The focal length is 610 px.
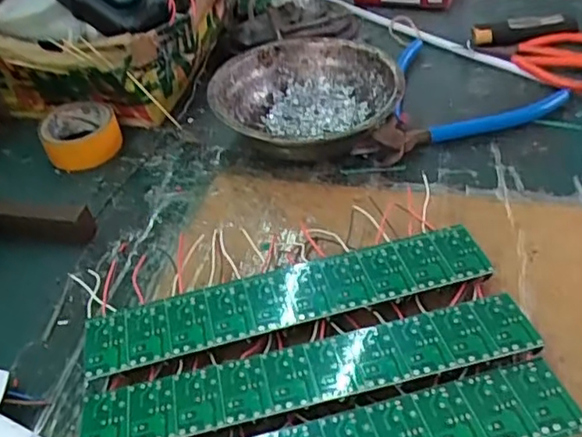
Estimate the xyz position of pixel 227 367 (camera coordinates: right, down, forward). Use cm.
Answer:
(-2.9, 6.8, 28.2)

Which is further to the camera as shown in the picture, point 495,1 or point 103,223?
point 495,1

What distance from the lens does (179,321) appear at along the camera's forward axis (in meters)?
0.30

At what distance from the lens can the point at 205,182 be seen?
1.333 feet

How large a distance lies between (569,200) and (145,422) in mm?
266

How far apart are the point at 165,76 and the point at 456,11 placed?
276mm

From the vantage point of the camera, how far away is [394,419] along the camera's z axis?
25.5cm

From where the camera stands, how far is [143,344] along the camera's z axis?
0.29m

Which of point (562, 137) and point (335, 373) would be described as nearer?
point (335, 373)

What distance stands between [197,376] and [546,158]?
25.9 centimetres

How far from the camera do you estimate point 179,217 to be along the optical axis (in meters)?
0.38

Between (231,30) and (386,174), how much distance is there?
0.22m

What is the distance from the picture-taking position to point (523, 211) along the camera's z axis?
0.36 metres

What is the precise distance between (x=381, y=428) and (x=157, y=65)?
298 mm

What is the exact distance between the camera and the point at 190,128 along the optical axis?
453 mm

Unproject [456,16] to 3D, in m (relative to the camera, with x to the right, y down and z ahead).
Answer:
(0.147, -0.180, 0.548)

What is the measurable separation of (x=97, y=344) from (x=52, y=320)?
0.05 meters

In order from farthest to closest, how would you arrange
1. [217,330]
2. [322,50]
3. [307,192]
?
[322,50] → [307,192] → [217,330]

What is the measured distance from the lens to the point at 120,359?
0.29 m

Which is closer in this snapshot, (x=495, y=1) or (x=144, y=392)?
(x=144, y=392)

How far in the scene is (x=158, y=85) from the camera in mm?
442

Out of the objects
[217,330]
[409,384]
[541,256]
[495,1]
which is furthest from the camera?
[495,1]

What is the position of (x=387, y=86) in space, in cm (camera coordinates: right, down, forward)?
(6.6, -9.0, 41.8)
